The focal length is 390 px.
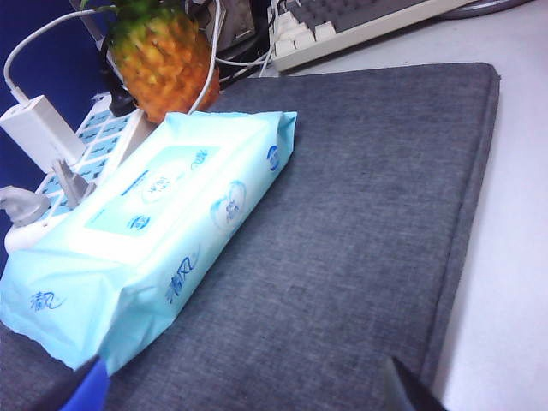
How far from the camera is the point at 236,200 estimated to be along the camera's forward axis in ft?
0.812

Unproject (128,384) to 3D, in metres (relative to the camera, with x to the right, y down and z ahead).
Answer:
(-0.080, 0.093, 0.204)

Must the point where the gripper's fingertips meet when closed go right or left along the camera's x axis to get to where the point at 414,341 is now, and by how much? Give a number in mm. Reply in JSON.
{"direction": "right", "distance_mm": 69}

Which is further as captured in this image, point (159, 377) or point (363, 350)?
point (159, 377)

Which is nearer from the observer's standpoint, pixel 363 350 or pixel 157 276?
pixel 363 350

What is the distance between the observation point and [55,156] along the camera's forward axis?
404mm

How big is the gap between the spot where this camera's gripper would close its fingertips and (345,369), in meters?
0.096

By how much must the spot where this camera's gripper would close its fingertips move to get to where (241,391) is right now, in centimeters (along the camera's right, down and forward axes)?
(-1.0, 4.9, 8.8)

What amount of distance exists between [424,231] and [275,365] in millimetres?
107

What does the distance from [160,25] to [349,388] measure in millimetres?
364

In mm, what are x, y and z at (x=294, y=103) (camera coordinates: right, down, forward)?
(13, -98, 369)

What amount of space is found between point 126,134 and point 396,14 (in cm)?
31.8

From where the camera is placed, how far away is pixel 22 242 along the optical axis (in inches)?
13.52

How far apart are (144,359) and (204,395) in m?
0.046

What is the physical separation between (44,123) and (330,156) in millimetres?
286

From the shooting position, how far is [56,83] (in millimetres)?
493

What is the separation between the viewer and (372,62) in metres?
0.426

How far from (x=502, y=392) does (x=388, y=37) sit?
39.7 centimetres

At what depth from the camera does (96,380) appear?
3.44 inches

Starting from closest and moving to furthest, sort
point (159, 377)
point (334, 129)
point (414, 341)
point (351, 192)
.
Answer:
1. point (414, 341)
2. point (159, 377)
3. point (351, 192)
4. point (334, 129)

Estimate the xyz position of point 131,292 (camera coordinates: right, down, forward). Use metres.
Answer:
(-0.076, 0.043, 0.197)

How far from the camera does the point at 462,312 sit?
201 mm

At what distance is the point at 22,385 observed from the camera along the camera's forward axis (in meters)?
0.227

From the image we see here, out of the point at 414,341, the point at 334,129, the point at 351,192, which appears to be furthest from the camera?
the point at 334,129

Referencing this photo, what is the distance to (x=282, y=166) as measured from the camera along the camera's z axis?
0.958ft

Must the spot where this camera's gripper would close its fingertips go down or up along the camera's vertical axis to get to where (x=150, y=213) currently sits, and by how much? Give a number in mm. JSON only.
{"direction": "up", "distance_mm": 34}

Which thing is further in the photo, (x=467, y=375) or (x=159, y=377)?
(x=159, y=377)
